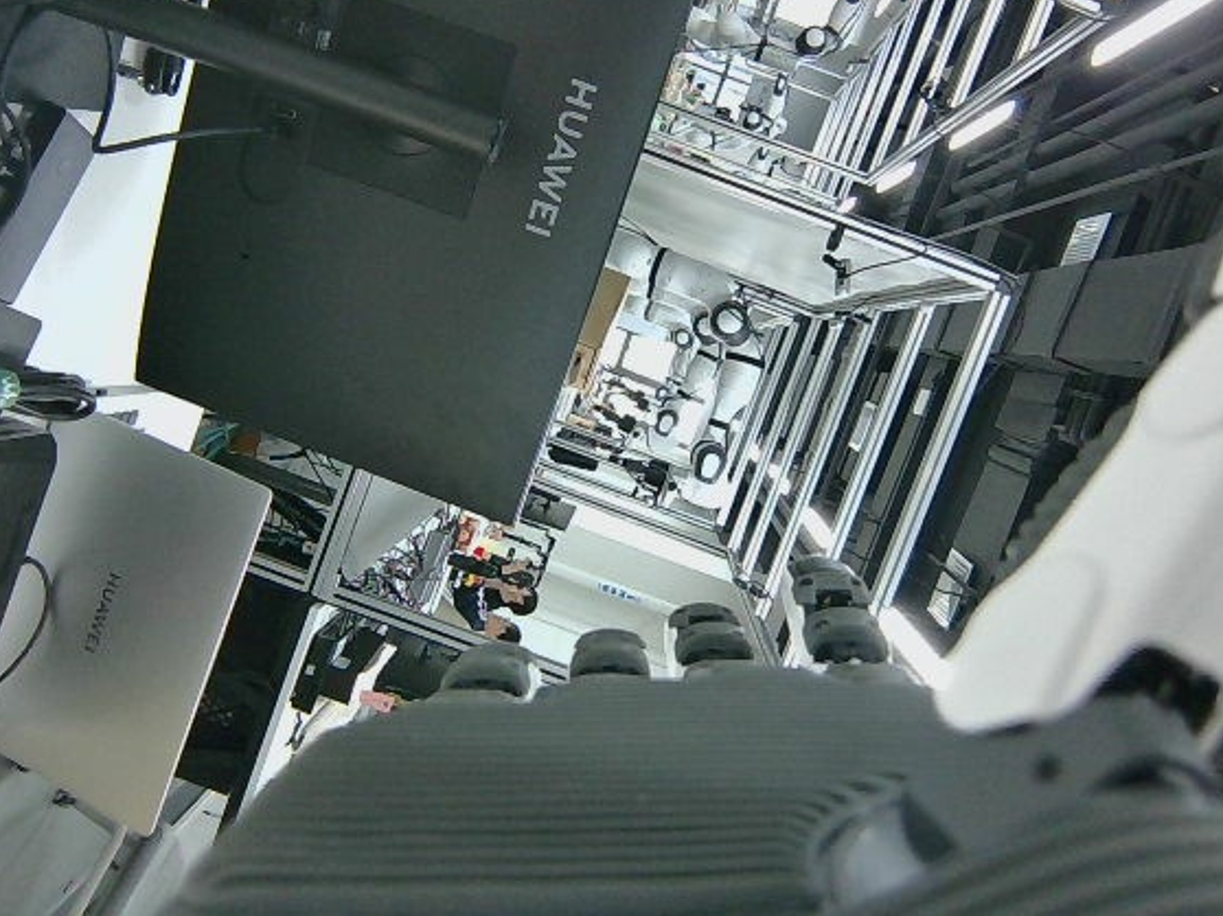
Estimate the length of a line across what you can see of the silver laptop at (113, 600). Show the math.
True size ≈ 30.3 cm
Edges: (50, 780), (168, 447)
Size in pixels = √((168 − 50)² + (780 − 447)²) = 353 px
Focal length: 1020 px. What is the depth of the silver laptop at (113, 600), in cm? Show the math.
Distance from the camera = focal length × true size / size in pixels = 1020 × 30.3 / 353 = 87.6 cm
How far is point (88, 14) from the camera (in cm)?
61.0
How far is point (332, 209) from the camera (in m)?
0.714
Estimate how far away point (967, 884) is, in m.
0.085
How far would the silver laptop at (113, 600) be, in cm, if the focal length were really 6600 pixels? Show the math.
Distance from the camera = focal length × true size / size in pixels = 6600 × 30.3 / 353 = 566.5 cm
